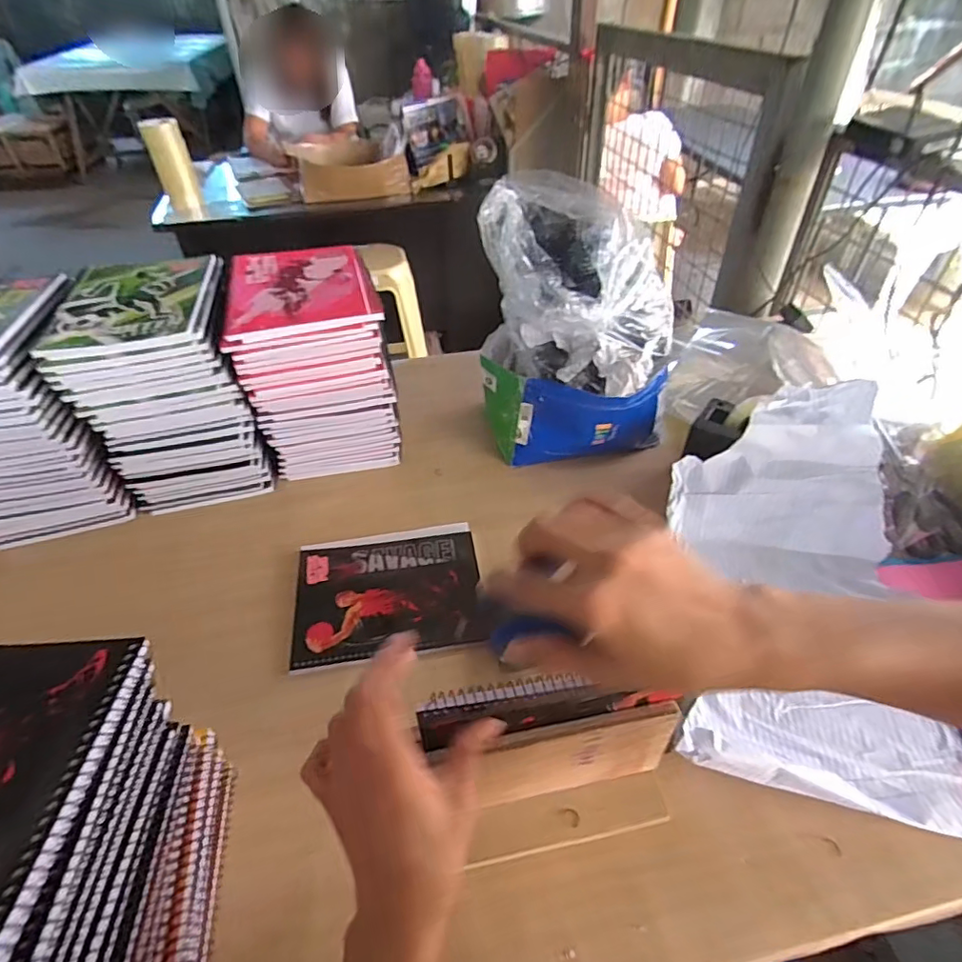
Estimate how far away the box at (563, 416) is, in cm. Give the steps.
Edges: (483, 406), (656, 419)
Physical size: about 21.7 cm
Size in the image = sqrt((656 - 483)^2 + (419 - 406)^2) = 173 px
Focal length: about 550 px
Depth = focal length * physical size / size in the image = 550 * 21.7 / 173 = 69.0 cm
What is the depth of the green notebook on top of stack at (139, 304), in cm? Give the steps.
Edges: (32, 347), (210, 318)
Physical size: about 20.1 cm
Size in the image = sqrt((210 - 32)^2 + (347 - 318)^2) = 180 px
Depth = focal length * physical size / size in the image = 550 * 20.1 / 180 = 61.4 cm
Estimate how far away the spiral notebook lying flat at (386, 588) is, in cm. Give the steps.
Edges: (294, 606), (480, 577)
Physical size: about 20.1 cm
Size in the image = sqrt((480 - 294)^2 + (606 - 577)^2) = 188 px
Depth = focal length * physical size / size in the image = 550 * 20.1 / 188 = 58.8 cm
